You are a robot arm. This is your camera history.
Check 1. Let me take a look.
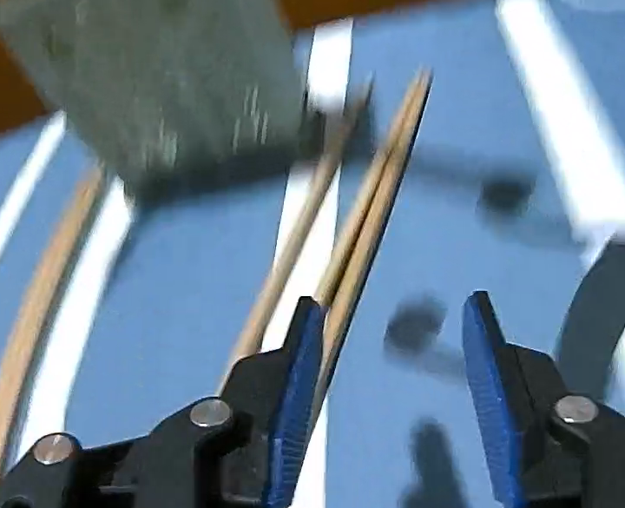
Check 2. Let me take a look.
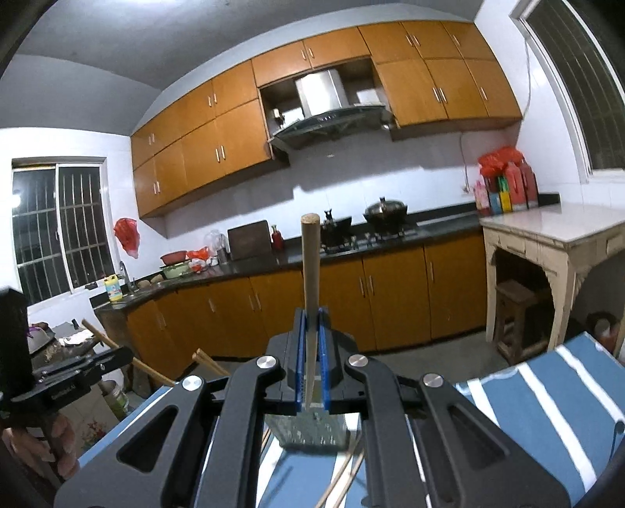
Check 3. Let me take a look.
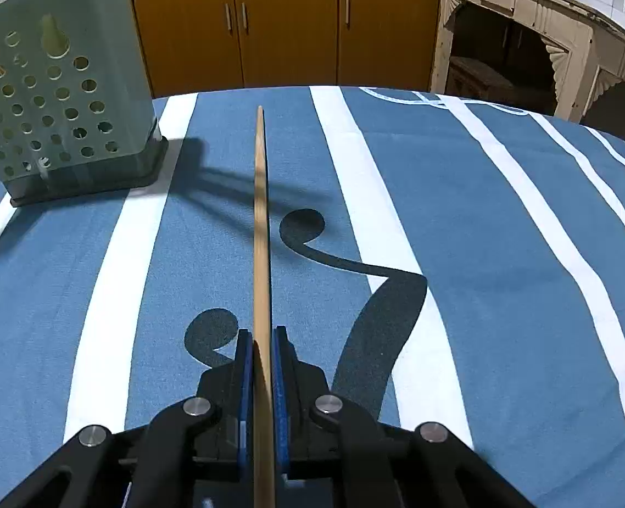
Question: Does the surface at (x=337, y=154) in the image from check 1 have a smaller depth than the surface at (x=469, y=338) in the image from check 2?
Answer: Yes

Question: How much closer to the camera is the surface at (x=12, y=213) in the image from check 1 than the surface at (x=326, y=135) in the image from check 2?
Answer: 132.5 centimeters

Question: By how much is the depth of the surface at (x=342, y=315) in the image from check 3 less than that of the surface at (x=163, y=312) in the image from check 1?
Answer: 10.8 centimeters

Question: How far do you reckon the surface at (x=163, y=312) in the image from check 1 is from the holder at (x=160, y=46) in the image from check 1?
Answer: 12.2 centimeters

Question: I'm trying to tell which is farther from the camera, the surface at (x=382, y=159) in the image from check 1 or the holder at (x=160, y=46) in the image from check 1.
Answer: The surface at (x=382, y=159) in the image from check 1

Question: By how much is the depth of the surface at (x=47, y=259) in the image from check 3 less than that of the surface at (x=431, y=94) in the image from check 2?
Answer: 111.1 centimeters

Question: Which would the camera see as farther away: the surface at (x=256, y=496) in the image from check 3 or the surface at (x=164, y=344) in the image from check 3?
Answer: The surface at (x=164, y=344) in the image from check 3

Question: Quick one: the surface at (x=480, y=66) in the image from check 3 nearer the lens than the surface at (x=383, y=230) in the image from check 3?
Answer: No

